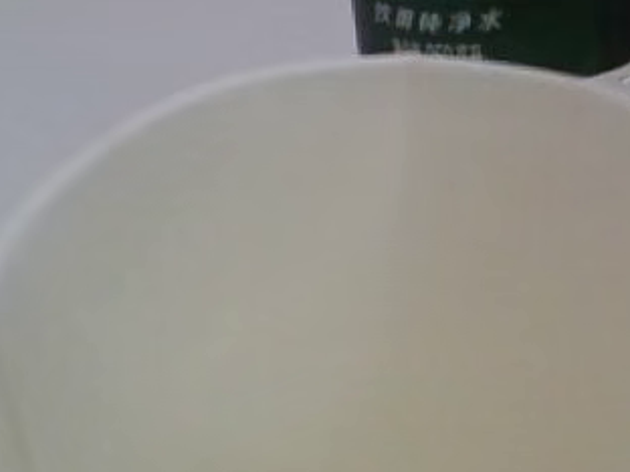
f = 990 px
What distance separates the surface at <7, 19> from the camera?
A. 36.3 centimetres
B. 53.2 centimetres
B
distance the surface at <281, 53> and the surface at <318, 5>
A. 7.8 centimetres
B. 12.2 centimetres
A
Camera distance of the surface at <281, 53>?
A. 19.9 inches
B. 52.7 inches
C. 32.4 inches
A
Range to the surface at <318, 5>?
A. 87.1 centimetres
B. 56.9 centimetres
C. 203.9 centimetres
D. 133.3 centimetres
B
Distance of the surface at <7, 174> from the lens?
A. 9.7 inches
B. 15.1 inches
B
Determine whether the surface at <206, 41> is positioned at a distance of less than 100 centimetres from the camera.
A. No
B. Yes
B
